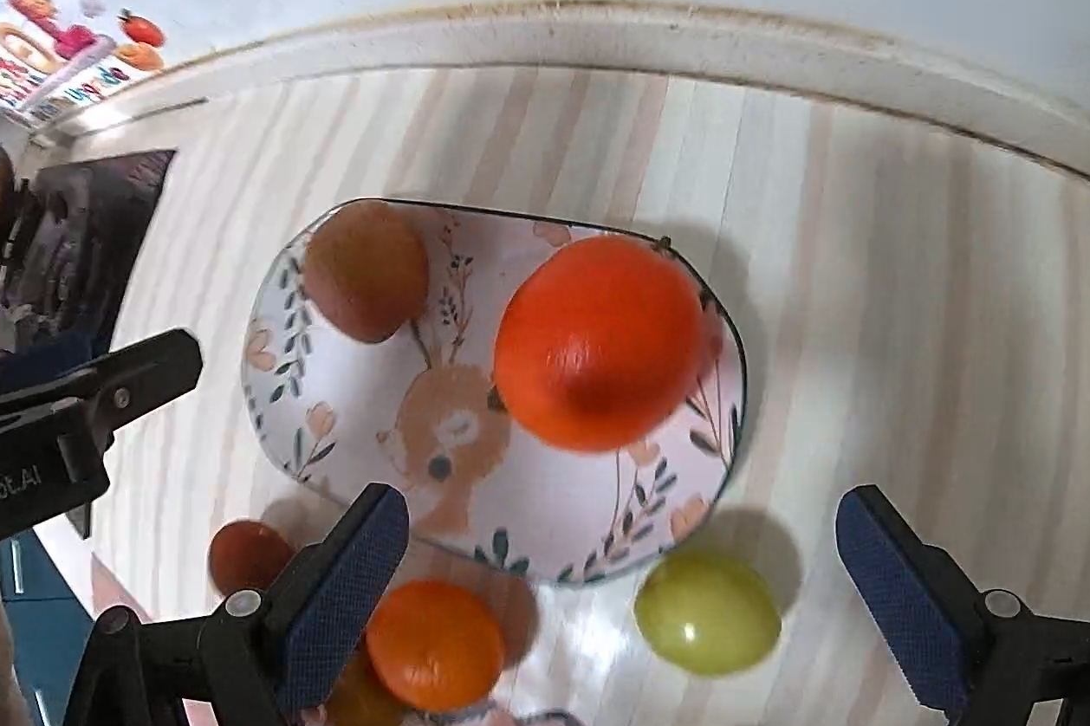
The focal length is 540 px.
What's the camera's distance to the green fruit at column 708, row 615? Measure in centimetres.
Answer: about 18.3 centimeters
What's the minimum gripper opening that fits around the large orange at column 602, row 338? Measure in centimetres.
Answer: about 8.4 centimeters
As seen in the photo, which lies farther from the camera: the plate at column 409, row 412 or the large orange at column 602, row 338?
Answer: the plate
